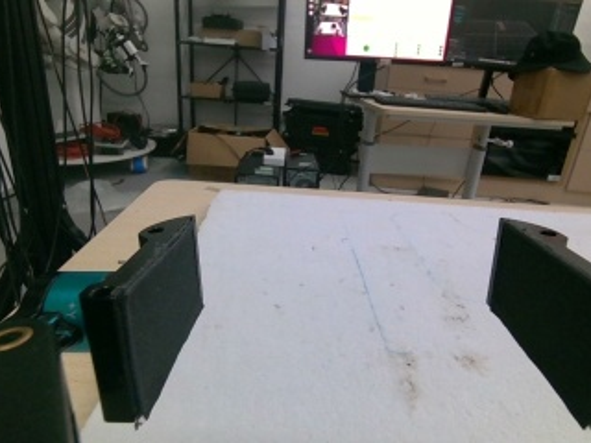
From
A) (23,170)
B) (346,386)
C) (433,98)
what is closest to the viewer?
(346,386)

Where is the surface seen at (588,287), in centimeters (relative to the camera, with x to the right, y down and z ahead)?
(5.3, 1.2, 7.1)

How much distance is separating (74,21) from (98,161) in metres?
0.822

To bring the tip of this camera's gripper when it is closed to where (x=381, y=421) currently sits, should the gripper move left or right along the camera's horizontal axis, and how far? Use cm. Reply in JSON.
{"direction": "right", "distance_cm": 2.5}

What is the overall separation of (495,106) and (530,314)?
1.793 metres

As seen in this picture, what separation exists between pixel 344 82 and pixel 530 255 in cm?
323.8

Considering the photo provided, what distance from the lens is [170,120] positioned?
3255 mm

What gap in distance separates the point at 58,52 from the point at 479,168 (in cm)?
237.7

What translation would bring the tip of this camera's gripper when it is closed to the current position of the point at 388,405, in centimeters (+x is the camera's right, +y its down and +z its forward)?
(3.1, 7.8, 7.2)

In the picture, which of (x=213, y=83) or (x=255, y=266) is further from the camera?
(x=213, y=83)

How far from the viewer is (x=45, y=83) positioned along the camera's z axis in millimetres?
1017

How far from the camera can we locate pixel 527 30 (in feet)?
5.692

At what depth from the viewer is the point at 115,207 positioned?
82.25 inches

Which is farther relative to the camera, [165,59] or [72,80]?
[165,59]

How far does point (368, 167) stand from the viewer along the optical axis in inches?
75.52

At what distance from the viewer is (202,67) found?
127.99 inches

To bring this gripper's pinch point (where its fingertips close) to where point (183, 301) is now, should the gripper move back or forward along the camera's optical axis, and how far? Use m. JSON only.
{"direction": "back", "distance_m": 0.022}

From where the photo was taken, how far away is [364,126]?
1.895 meters

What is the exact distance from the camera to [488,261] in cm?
33.2

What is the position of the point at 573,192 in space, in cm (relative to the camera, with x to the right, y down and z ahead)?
(194.7, -20.0, 273.5)

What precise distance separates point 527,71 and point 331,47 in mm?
772

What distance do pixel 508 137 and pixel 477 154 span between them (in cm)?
94.9

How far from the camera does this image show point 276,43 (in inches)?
116.08

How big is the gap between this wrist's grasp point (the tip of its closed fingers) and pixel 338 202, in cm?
34.0

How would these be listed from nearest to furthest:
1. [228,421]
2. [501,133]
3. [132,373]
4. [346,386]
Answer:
[132,373], [228,421], [346,386], [501,133]

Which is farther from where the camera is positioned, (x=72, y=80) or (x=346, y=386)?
(x=72, y=80)

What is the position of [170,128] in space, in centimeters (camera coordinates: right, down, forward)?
(-99.5, -74.5, 322.9)
